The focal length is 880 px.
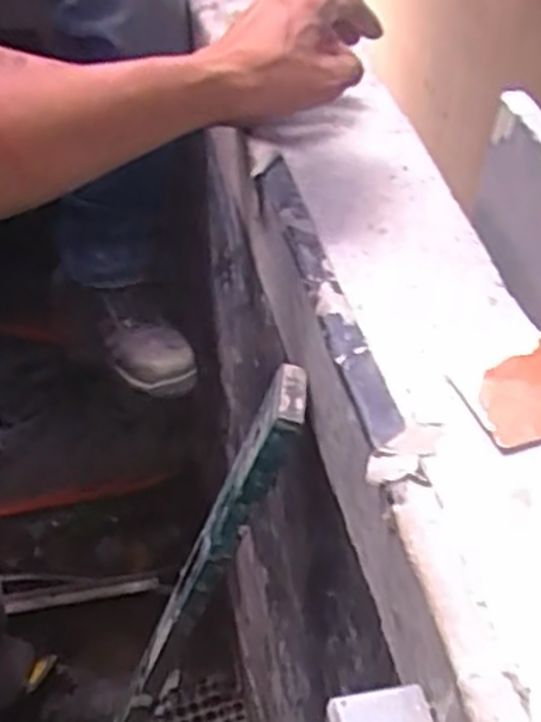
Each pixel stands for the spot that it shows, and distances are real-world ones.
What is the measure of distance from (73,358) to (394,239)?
1.024 metres

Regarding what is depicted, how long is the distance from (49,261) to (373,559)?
2.605 feet

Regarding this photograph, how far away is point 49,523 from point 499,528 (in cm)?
152.2

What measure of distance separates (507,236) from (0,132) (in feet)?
1.275

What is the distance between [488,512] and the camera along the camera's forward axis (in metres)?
0.495

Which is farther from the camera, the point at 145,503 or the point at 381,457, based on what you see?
the point at 145,503

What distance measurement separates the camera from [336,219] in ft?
2.293

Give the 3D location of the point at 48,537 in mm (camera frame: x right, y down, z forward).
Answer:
(-464, 371, 1852)

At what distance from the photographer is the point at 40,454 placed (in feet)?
6.130

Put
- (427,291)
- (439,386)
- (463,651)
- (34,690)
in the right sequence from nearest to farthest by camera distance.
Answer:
1. (463,651)
2. (439,386)
3. (427,291)
4. (34,690)

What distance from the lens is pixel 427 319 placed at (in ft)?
2.033

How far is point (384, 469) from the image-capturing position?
1.675 ft

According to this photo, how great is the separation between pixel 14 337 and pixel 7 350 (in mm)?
50

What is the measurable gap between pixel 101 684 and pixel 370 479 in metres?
1.154

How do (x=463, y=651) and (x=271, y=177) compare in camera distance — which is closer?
(x=463, y=651)

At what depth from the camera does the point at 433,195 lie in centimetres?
72.5

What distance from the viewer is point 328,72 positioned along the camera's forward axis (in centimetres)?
61.3

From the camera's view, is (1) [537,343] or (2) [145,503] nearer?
(1) [537,343]

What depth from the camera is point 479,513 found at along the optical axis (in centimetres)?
49.4

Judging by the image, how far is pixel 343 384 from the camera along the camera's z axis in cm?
57.9

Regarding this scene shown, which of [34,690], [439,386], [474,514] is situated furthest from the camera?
[34,690]

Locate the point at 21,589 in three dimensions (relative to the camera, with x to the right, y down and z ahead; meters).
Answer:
(-0.481, 0.444, 1.710)

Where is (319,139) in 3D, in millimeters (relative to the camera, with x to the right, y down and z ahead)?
(45, -197, 796)
